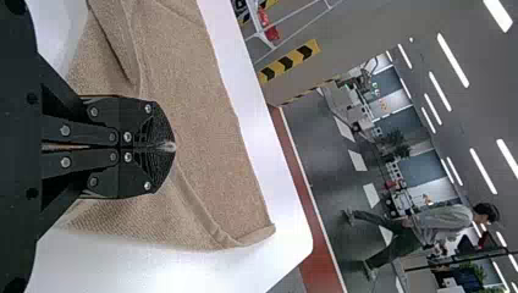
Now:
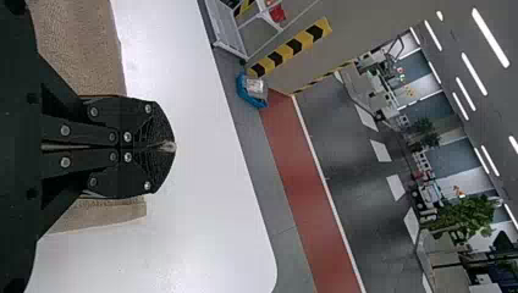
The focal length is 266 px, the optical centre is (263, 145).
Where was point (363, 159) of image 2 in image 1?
[342, 168]
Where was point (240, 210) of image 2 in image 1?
[290, 197]
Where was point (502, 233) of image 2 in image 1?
[465, 237]
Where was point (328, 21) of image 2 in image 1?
[316, 41]
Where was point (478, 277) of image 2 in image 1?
[445, 281]
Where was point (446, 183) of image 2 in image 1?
[416, 192]
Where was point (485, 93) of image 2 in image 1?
[450, 109]
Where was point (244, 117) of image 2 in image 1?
hidden
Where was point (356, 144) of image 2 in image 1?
[335, 154]
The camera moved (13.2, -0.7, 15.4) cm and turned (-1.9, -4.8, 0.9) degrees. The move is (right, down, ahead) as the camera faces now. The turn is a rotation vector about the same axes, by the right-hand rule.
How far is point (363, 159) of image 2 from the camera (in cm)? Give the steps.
Same point in image 1: (342, 168)
Lens distortion: small
Without the rotation = (342, 168) rotated by (1.9, 4.8, -0.9) degrees = (367, 158)
Parallax in x = 367 − 363 = 4 px, too small to triangulate
Depth ≈ 481.3 cm
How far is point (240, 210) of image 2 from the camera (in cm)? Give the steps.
Same point in image 1: (290, 197)
Lens distortion: small
Without the rotation = (290, 197) rotated by (1.9, 4.8, -0.9) degrees = (313, 188)
Parallax in x = 313 − 240 = 73 px
Pixels from centre = 313 − 263 = 50 px
Depth = (focal length × move right − pixels from centre × move ahead) ÷ parallax = (266 × 13.2 − 50 × 15.4) ÷ 73 = (3511.2 − 770) ÷ 73 = 2741.2 ÷ 73 = 37.6 cm
